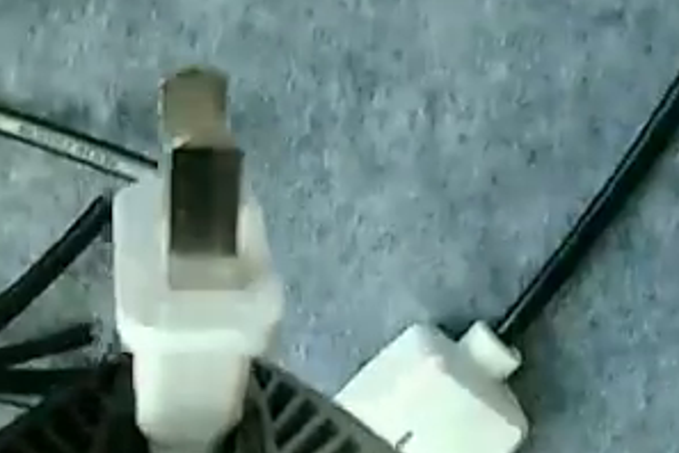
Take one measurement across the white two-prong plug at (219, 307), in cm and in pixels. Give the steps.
True size ≈ 1.6 cm
Edges: (115, 313), (279, 305)
Apparent size = √((279 - 115)² + (313 - 305)²) = 164 px
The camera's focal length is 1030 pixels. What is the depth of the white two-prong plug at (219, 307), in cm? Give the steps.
Distance from the camera = focal length · true size / apparent size = 1030 · 1.6 / 164 = 10.0 cm
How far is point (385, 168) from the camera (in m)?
0.20
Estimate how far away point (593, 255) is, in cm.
20.4
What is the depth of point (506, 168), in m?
0.20
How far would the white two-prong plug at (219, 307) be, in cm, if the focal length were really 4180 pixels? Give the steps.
Distance from the camera = focal length · true size / apparent size = 4180 · 1.6 / 164 = 40.8 cm
